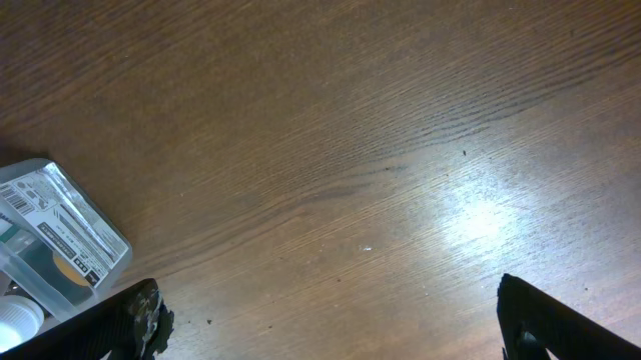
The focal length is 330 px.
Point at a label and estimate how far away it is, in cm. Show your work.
Position in the image: (65, 220)
Edges: (22, 176), (111, 268)
Span in the image = sqrt((111 - 22)**2 + (268 - 176)**2) = 128 px
Physical span ~ 8.9 cm
Distance from the camera = focal length * physical span / span in the image = 330 * 8.9 / 128 = 22.9 cm
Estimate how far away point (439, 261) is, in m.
0.322
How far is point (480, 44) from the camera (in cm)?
25.2
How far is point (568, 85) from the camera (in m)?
0.268
